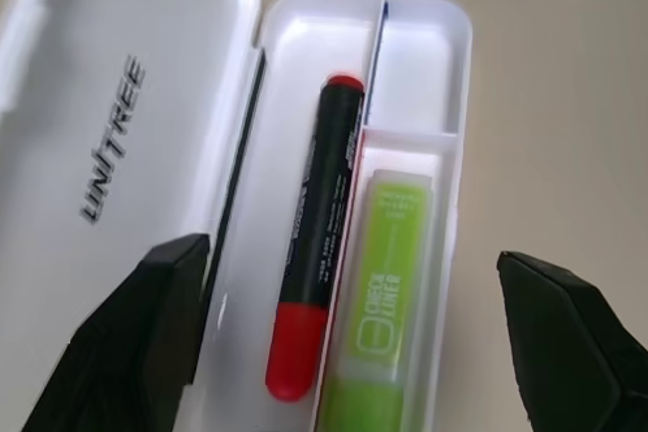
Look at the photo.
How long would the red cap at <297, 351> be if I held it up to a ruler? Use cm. Roughly 3.4 cm
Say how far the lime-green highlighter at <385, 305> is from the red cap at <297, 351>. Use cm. Roughly 3.5 cm
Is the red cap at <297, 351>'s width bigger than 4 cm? No
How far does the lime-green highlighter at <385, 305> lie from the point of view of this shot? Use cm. Roughly 17.9 cm
